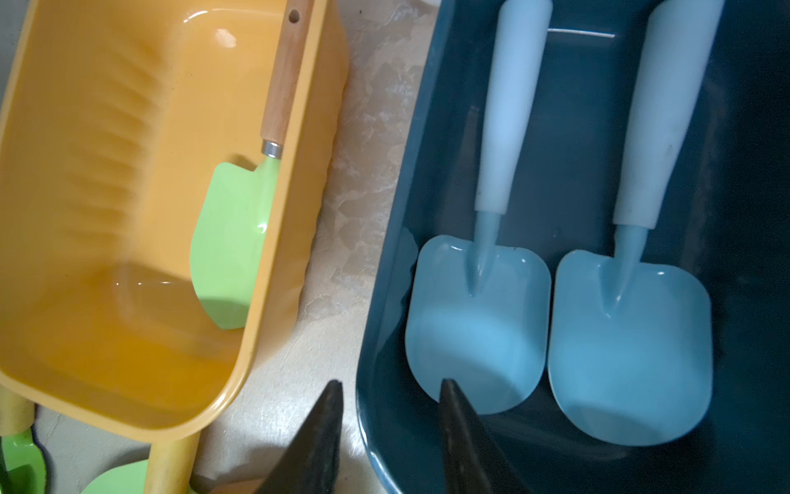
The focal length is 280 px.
Determine if the wooden handle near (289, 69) sits right or left of the dark blue storage box near (712, 211) in the picture. Return JSON.
=> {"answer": "left"}
Should the light blue shovel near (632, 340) be moved right or left so that it lands in the horizontal middle of the photo? Return JSON.
=> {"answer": "left"}
Which way in the image should the gripper move, vertically, to close in on the wooden handle? Reply with up or down. Return JSON.
=> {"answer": "up"}
quick one: in the image, would the wooden handle go down or up to get to the light blue shovel? Return JSON.
=> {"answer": "down"}
Will the fingertips go beyond the light blue shovel if the gripper is pushed forward 8 cm? Return JSON.
=> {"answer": true}
For reaching the dark blue storage box near (712, 211), does the wooden handle go up or down in the picture? Return JSON.
=> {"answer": "down"}
